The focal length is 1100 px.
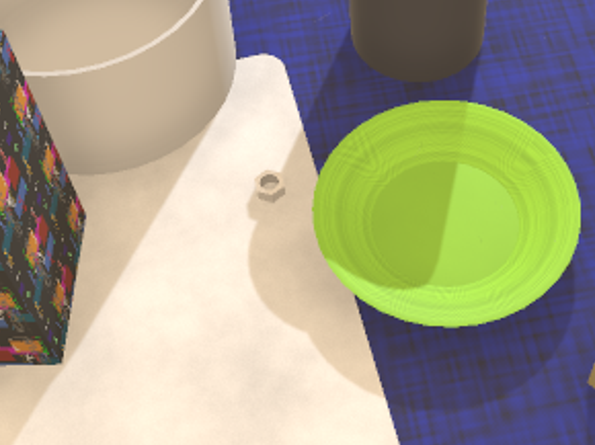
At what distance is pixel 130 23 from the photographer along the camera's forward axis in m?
0.72

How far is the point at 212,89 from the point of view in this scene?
0.67m

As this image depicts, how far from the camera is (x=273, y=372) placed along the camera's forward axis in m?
0.59

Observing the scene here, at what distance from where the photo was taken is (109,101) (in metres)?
0.61

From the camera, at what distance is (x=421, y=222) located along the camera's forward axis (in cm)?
62.9

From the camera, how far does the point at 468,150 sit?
25.51 inches
